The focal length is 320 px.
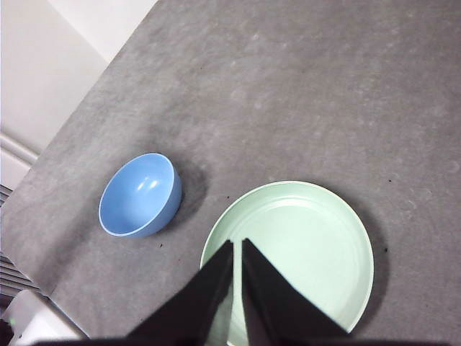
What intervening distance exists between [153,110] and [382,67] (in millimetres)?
430

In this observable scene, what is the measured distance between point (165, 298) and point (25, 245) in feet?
1.21

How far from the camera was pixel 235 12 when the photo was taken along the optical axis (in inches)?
28.33

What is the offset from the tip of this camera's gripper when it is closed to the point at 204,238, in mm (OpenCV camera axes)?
(-45, 63, 327)

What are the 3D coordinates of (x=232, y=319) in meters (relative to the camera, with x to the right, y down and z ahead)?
(-0.004, 0.170, 0.374)

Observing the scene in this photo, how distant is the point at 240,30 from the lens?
674 millimetres

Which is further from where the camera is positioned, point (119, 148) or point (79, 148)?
point (79, 148)

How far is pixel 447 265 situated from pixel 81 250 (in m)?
0.52

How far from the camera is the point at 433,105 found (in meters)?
0.40

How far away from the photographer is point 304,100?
0.50m

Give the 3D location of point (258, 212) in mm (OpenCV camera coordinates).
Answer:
(30, 53, 425)

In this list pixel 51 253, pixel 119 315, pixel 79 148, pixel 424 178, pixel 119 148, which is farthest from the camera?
pixel 79 148

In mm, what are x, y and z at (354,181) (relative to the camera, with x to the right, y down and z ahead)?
(145, 11, 398)

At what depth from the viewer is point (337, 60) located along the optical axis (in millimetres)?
513

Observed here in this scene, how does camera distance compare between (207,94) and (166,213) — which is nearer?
(166,213)

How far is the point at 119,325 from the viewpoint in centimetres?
43.9

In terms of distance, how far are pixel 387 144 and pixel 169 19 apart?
679 millimetres

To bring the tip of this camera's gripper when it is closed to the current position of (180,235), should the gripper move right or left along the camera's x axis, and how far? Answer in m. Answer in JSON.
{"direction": "left", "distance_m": 0.081}

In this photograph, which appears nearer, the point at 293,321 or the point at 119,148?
the point at 293,321

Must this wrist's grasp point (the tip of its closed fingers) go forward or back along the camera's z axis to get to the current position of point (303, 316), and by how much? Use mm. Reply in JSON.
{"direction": "back", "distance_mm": 51}

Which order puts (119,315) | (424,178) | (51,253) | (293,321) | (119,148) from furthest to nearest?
(119,148)
(51,253)
(119,315)
(424,178)
(293,321)

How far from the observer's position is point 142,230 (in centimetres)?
43.5

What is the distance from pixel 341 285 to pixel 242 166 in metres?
0.22

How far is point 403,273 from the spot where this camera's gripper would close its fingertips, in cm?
27.2

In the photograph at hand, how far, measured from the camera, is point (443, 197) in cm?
34.5

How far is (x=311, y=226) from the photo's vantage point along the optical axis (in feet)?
1.27
